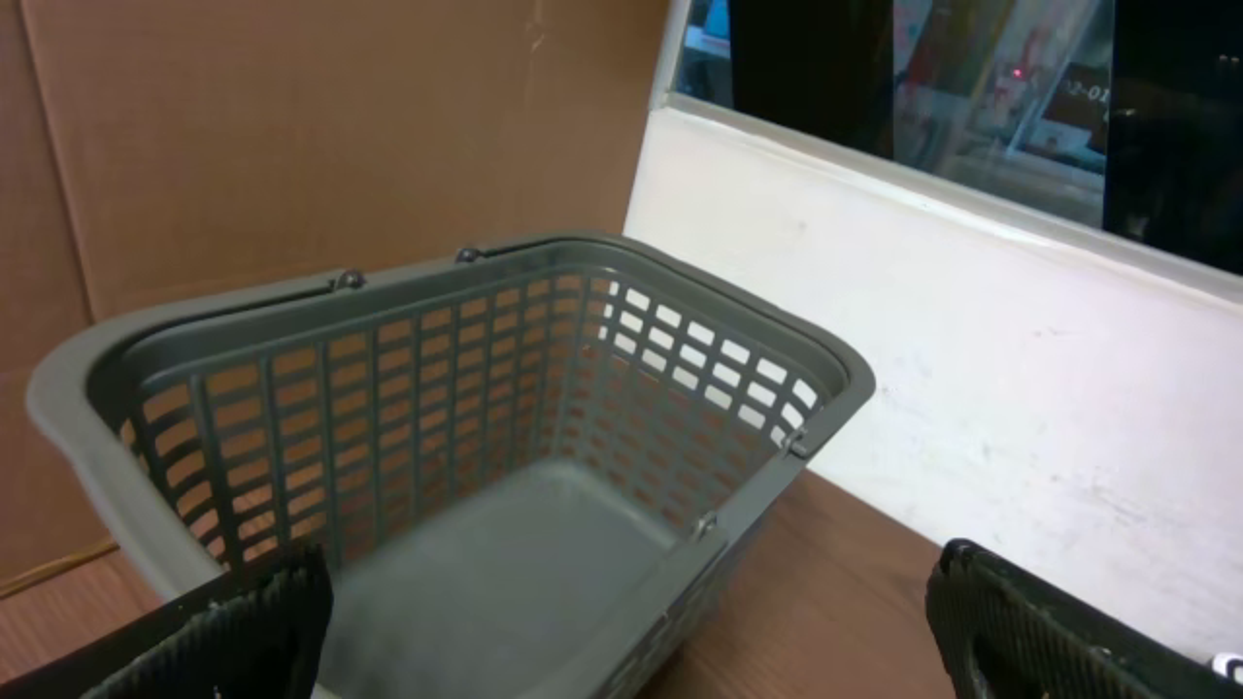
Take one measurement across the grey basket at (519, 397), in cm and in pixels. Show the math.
Real span ≈ 32.3 cm
Edges: (74, 466), (803, 466)
Apparent span = 803 - 74 = 729 px
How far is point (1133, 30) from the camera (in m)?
0.543
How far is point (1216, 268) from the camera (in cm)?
55.5
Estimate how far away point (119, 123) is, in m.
0.384
